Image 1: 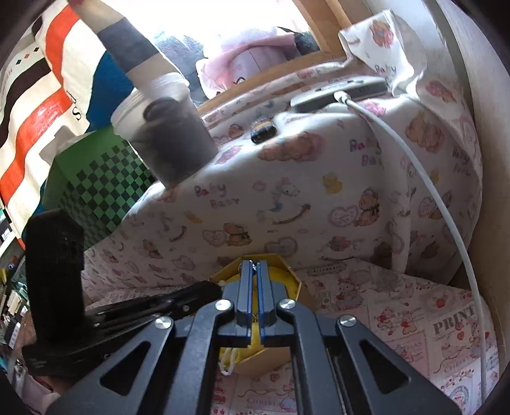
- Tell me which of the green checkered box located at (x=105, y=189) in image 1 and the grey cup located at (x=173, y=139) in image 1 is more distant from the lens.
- The green checkered box.
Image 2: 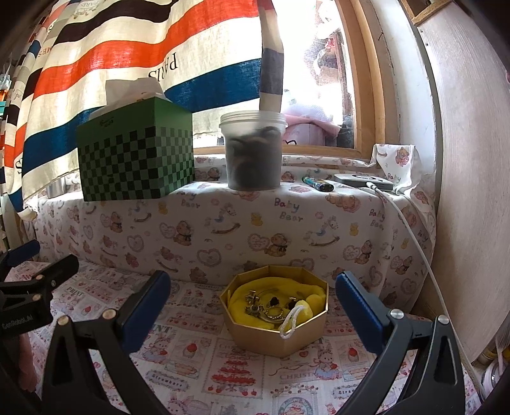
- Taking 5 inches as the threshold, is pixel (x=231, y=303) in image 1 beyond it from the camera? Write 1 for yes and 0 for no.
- 0
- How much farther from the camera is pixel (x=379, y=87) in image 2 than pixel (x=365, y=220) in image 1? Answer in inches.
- 4.7 inches.
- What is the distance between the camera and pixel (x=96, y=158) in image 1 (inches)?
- Approx. 7.8 inches.
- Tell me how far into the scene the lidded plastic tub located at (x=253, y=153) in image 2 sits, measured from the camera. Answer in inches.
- Approx. 9.5 inches.
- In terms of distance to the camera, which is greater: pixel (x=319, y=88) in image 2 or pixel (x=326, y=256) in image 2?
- Pixel (x=319, y=88) in image 2.
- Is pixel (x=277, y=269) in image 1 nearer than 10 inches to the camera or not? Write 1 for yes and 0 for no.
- 1
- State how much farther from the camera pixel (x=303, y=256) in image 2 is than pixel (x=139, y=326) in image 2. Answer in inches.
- Approx. 7.7 inches.
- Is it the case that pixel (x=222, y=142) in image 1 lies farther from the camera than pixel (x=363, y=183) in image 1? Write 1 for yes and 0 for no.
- 1
